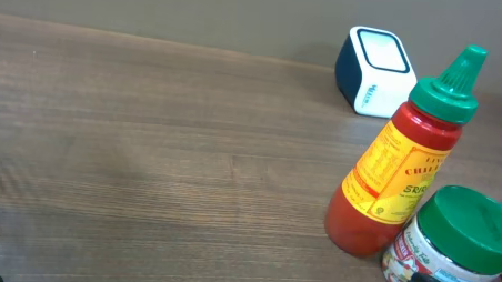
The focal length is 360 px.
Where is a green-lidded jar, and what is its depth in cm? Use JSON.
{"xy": [461, 242], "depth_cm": 24.1}
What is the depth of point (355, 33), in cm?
53.4
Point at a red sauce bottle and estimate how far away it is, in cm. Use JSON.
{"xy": [382, 189], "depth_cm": 27.2}
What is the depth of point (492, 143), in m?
0.535
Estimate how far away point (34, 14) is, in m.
0.549
